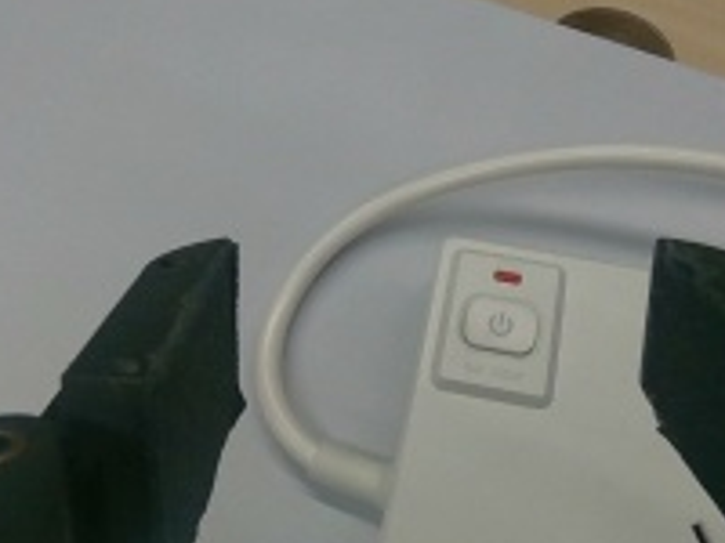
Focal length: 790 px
Q1. Check which of the power strip at [585, 512] and the surface at [114, 410] is farther from the camera.
A1. The power strip at [585, 512]

Q2. Which is further into the scene, the power button at [498, 327] or the surface at [512, 12]?
A2. The surface at [512, 12]

Q3. Estimate depth: the surface at [549, 356]. Round it. Say it as you would aloud.
A3. Nineteen centimetres

Q4. Which one is more distant from the lens: the surface at [625, 19] or the surface at [505, 515]?
A4. The surface at [625, 19]

Q5. Of the two, the surface at [418, 465] and the surface at [708, 472], which one is farther back?
A5. The surface at [418, 465]

Q6. Distance of the power strip at [585, 512] relative to the power button at [498, 327]? Round it. Say it as you would aloud.
A6. Five centimetres

